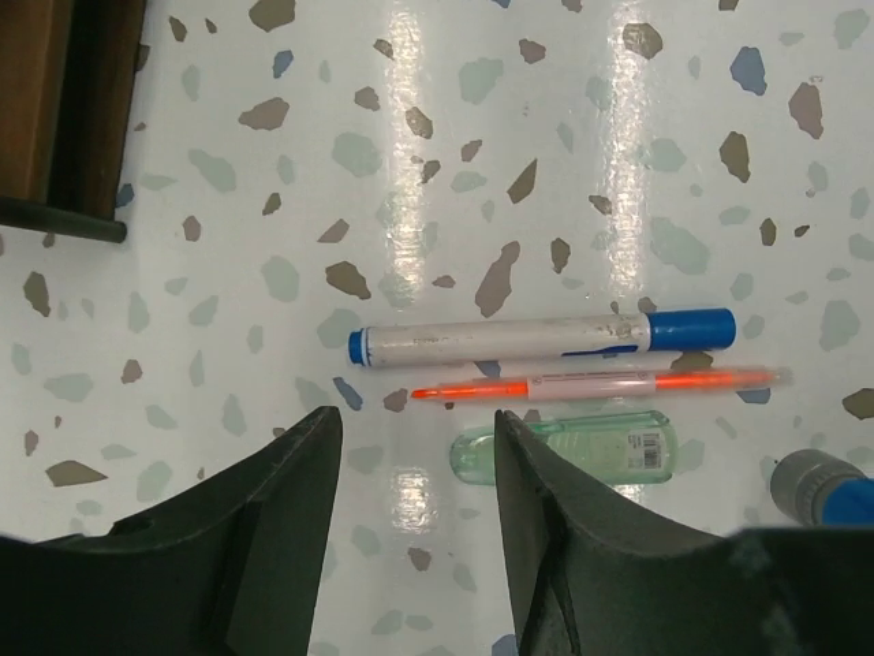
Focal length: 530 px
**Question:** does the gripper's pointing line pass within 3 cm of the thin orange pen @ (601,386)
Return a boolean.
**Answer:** false

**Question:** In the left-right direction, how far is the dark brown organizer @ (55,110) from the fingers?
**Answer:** 12.4 cm left

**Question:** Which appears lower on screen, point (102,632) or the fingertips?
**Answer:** point (102,632)

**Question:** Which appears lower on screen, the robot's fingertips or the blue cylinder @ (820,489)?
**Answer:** the blue cylinder @ (820,489)

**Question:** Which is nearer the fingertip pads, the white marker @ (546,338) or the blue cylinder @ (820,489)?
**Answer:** the white marker

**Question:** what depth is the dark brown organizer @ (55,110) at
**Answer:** approximately 18.0 cm

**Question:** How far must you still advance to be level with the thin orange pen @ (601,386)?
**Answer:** approximately 4.2 cm

